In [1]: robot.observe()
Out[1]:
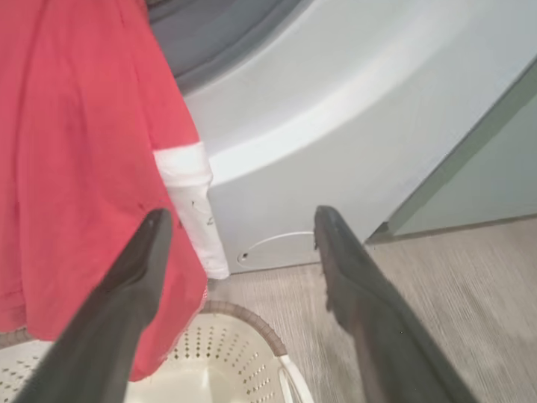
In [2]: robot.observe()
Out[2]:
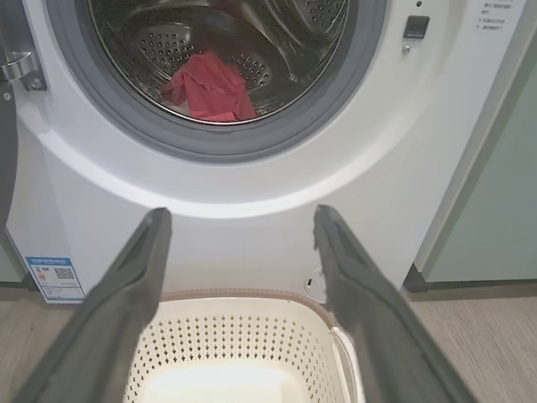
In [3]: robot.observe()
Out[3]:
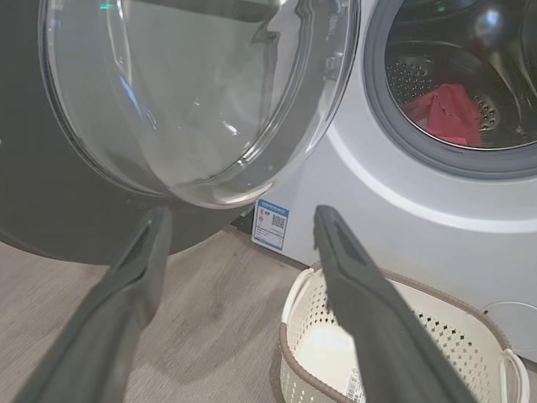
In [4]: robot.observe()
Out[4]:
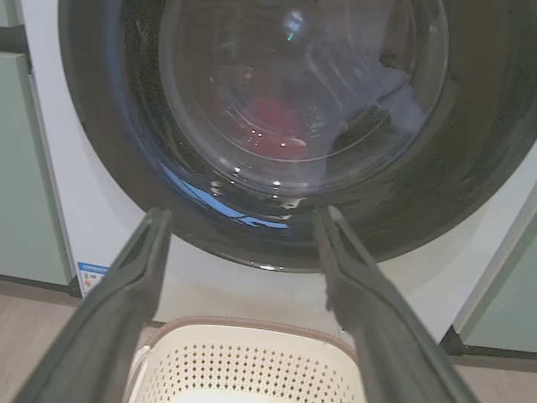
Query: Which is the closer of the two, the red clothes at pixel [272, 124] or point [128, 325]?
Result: point [128, 325]
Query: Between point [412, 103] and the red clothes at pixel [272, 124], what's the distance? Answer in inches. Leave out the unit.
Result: 6.2
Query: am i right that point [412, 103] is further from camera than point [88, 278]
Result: nope
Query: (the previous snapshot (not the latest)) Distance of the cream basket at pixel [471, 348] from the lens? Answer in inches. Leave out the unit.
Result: 22.4
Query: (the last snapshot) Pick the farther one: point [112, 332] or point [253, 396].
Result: point [253, 396]
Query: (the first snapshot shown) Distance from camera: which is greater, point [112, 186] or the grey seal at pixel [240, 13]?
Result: point [112, 186]
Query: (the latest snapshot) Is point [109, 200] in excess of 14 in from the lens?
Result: yep
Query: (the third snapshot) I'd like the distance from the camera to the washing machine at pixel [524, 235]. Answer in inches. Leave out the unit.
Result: 21.0
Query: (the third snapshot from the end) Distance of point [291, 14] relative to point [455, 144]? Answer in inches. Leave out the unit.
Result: 15.8
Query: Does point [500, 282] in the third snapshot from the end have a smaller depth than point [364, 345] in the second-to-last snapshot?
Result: nope
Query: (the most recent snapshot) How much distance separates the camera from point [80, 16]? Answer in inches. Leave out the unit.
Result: 12.8
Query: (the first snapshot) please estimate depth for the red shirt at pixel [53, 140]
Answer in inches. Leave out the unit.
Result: 7.4
